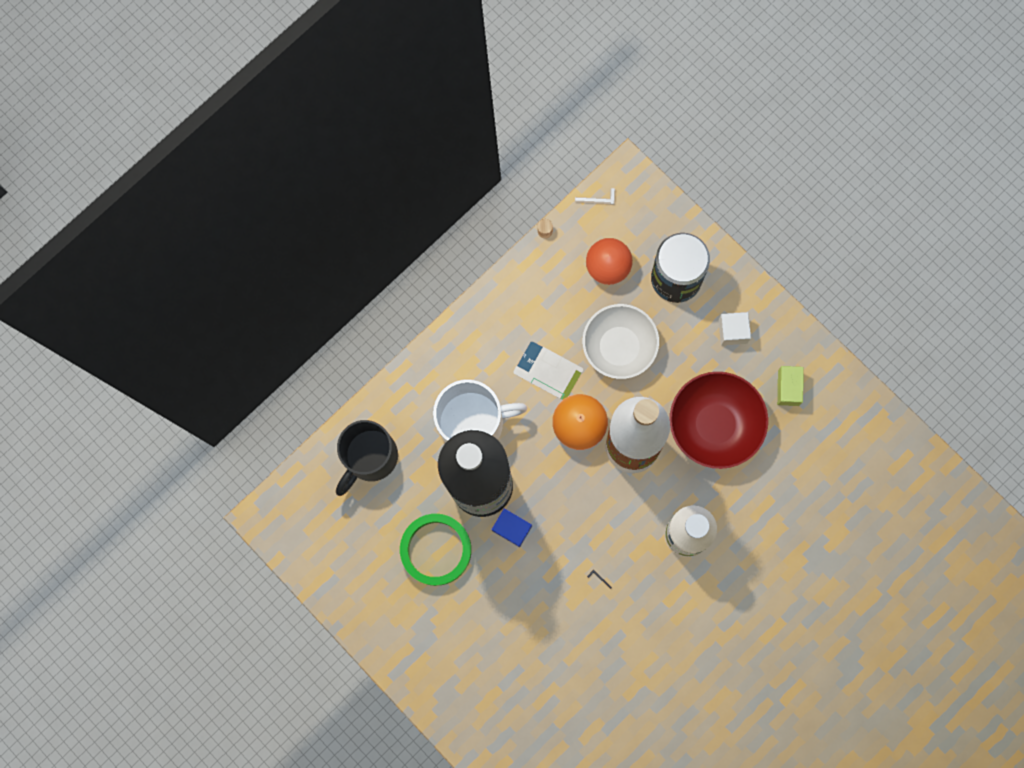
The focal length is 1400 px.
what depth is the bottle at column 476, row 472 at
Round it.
1.7 m

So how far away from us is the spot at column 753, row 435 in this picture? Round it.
2.0 m

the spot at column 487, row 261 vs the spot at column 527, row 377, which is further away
The spot at column 487, row 261

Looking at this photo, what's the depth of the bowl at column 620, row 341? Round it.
2.0 m

